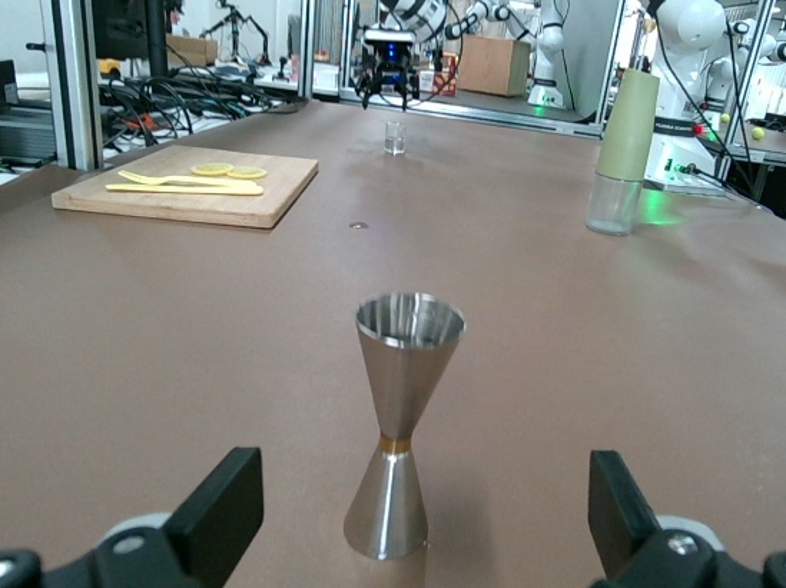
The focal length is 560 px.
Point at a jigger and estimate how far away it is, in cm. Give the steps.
Pixel: (398, 424)
Endpoints: (372, 558), (415, 292)
Apparent size = √((415 − 372)² + (558 − 292)²) = 269 px
True size ≈ 12.4 cm
Distance from the camera = focal length × true size ÷ apparent size = 560 × 12.4 ÷ 269 = 25.8 cm
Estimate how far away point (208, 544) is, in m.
0.119
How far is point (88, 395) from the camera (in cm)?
33.1
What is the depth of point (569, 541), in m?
0.276
